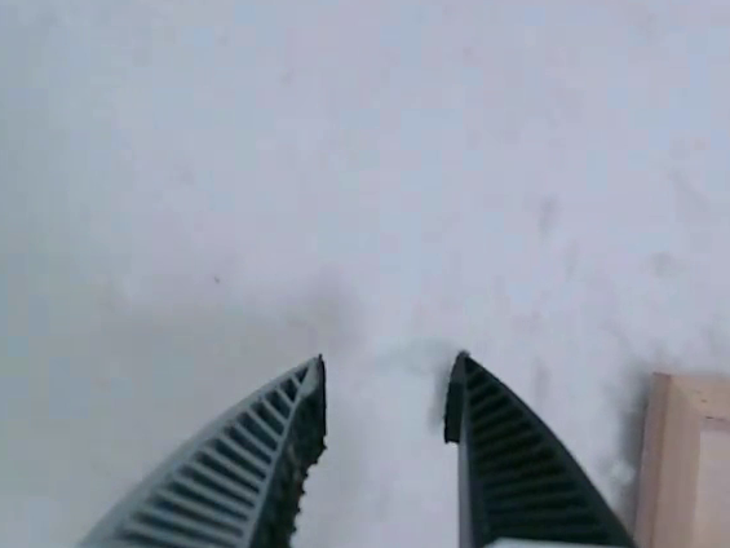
When pixel x=450, y=149 and pixel x=478, y=414 are compared by distance to the camera, the closer is pixel x=478, y=414.
Relative to the camera, pixel x=67, y=286 sits at a depth of 15.5 cm.
The z-distance from the camera to pixel x=327, y=356 is 15.5 cm.
Going straight from pixel x=327, y=356 to pixel x=274, y=212 covers 4.1 cm.
Pixel x=274, y=212 has a depth from the camera of 15.8 cm.
